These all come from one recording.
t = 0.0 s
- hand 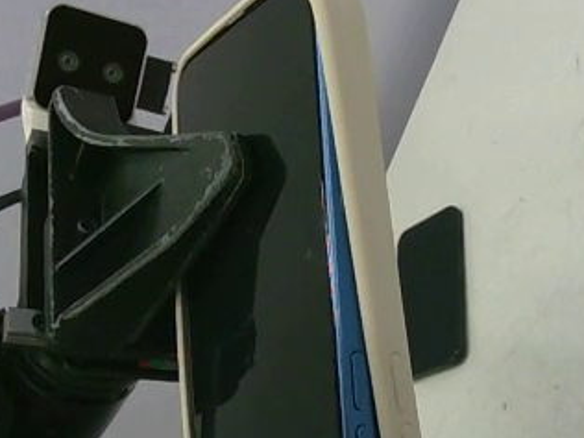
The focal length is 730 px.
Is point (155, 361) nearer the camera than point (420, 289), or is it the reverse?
point (155, 361)
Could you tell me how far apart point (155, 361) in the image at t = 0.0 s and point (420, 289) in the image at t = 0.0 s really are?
roughly 37.6 cm
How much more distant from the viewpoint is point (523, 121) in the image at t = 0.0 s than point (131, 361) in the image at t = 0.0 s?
roughly 32.8 cm
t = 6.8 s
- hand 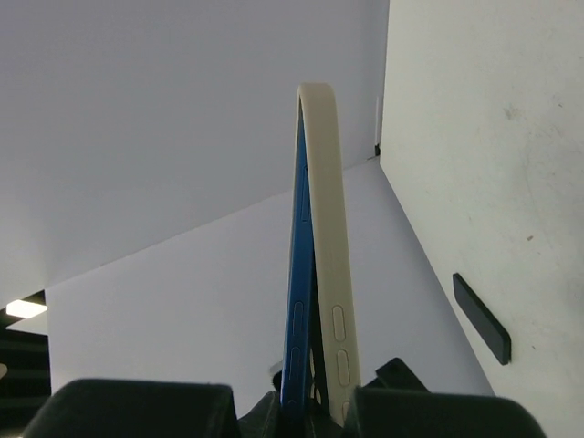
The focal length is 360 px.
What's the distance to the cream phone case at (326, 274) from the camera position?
roughly 10.4 cm
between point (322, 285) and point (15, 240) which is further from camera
point (15, 240)
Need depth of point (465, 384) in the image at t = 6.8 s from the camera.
roughly 70.3 cm
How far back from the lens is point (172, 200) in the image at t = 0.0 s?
roughly 16.7 cm
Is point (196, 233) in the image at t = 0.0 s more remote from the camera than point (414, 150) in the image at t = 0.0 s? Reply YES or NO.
NO
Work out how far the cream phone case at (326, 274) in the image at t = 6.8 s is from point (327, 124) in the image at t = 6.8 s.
roughly 4.4 cm
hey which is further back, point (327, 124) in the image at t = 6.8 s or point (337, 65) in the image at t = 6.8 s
point (337, 65) in the image at t = 6.8 s
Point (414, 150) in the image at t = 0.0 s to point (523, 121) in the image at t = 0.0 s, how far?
roughly 11.3 cm
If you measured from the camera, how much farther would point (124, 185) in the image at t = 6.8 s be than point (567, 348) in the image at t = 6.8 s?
roughly 35.0 cm
